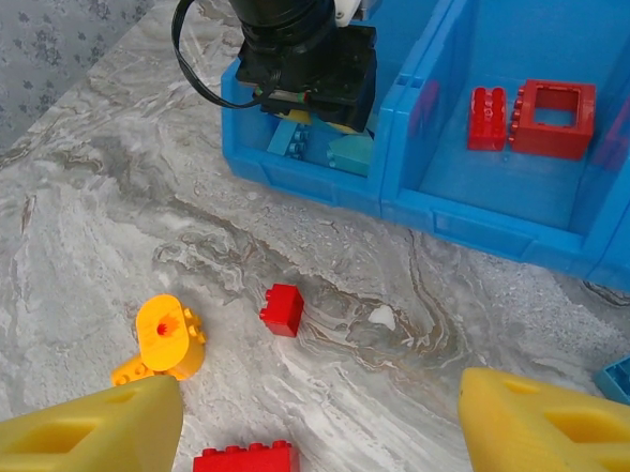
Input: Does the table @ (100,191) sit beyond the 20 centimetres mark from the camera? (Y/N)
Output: Y
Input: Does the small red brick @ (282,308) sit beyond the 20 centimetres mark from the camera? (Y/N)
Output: Y
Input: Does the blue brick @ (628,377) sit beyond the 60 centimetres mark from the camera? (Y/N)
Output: N
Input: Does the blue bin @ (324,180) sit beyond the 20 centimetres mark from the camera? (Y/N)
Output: Y
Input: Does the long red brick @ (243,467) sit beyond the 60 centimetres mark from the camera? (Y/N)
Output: N
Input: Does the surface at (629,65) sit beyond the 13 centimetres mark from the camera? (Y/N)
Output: Y
